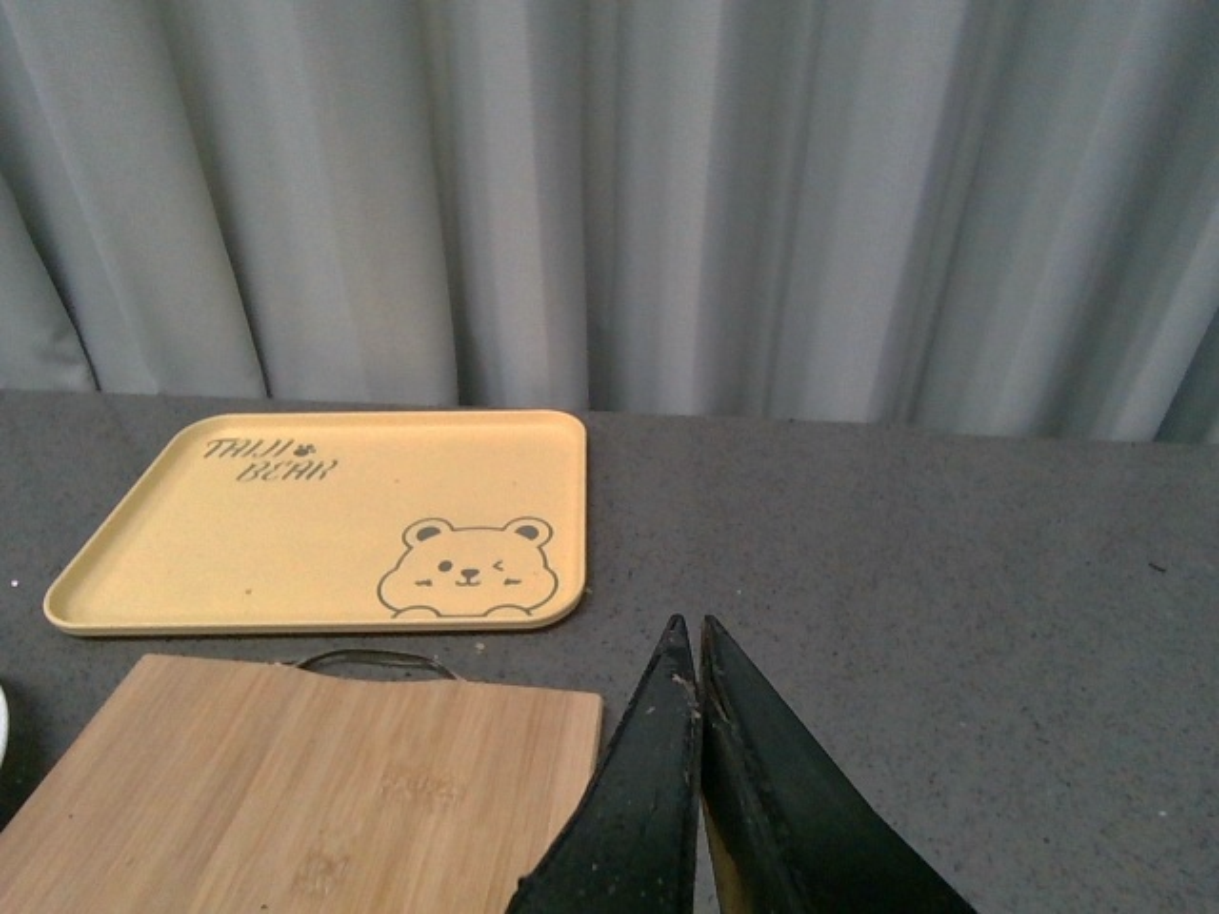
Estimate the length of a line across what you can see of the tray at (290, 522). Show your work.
Actual span ≈ 31.6 cm
Edges: (102, 525), (584, 518)
Apparent span = √((584 - 102)² + (525 - 518)²) = 482 px
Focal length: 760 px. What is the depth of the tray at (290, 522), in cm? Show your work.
Distance = focal length × actual span / apparent span = 760 × 31.6 / 482 = 49.8 cm
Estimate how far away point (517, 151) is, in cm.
52.7
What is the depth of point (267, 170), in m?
0.543
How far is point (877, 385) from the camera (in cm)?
62.2
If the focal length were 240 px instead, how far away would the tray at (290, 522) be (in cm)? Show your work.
Distance = focal length × actual span / apparent span = 240 × 31.6 / 482 = 15.7 cm
